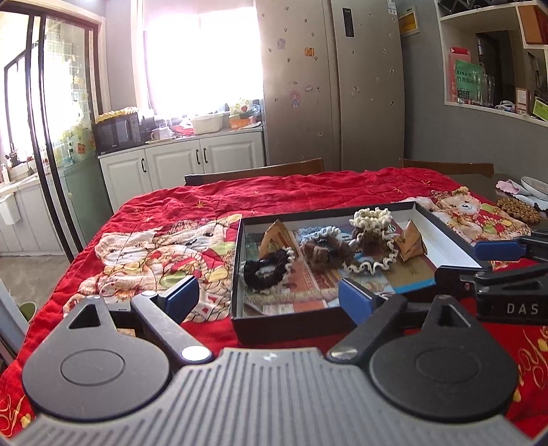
The camera sees the spot at pixel (238, 77) at a depth of 197.1 centimetres.
The picture puts the spot at pixel (317, 40) at a depth of 119.5 centimetres.
The depth at the spot at pixel (361, 177) is 65.9 centimetres.
The depth at the spot at pixel (181, 194) is 61.8 centimetres.
From the lens, the spot at pixel (76, 186) is about 162.7 centimetres away.
